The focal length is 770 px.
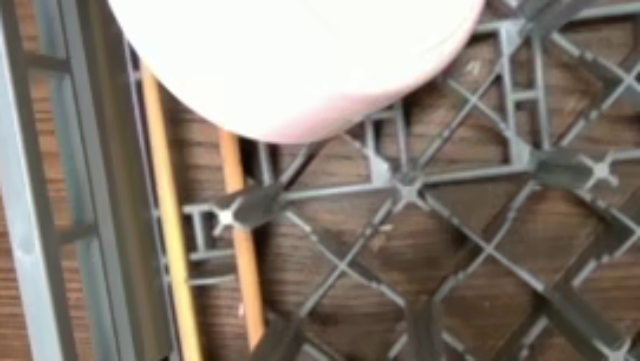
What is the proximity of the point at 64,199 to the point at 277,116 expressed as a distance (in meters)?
0.139

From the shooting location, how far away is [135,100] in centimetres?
29.2

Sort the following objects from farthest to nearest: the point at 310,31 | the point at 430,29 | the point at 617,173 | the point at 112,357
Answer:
the point at 617,173
the point at 112,357
the point at 430,29
the point at 310,31

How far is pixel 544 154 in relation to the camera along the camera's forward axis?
278mm

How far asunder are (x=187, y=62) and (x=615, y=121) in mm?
164

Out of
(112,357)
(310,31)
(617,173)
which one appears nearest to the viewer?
(310,31)

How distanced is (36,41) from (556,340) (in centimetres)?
21.6

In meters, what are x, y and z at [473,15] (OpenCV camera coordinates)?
(0.043, -0.046, 0.221)

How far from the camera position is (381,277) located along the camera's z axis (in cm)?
30.0

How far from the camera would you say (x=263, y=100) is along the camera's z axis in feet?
0.688

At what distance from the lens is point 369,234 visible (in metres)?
0.294

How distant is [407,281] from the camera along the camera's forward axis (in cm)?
30.0

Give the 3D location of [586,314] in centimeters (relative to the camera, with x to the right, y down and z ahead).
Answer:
(8.7, 4.4, 24.5)

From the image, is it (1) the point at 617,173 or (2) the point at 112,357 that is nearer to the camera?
(2) the point at 112,357

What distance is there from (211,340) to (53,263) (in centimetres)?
10.0

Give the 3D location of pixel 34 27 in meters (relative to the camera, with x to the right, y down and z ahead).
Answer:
(-0.090, -0.048, 0.249)

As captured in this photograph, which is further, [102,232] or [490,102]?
[490,102]

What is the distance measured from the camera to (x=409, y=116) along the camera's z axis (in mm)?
293

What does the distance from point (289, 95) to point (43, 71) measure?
82mm

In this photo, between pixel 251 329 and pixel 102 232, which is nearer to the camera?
pixel 102 232

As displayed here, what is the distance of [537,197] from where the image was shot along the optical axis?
0.293 meters

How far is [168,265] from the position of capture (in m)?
0.292

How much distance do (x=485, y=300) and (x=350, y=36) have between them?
0.472 feet
